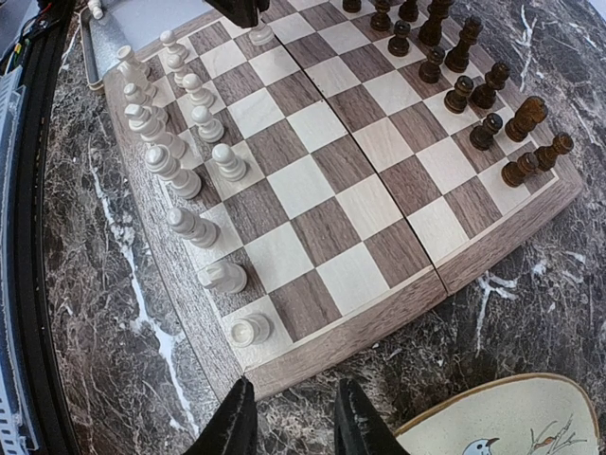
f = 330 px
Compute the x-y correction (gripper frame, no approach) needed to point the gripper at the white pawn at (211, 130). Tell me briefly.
It's 52mm left and 59mm up.
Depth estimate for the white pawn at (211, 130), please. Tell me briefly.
I'd say 192mm.
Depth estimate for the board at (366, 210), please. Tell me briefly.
I'd say 181mm.
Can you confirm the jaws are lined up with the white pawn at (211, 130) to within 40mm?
no
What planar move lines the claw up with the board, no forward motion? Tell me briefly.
Slide 40mm right and 18mm up.
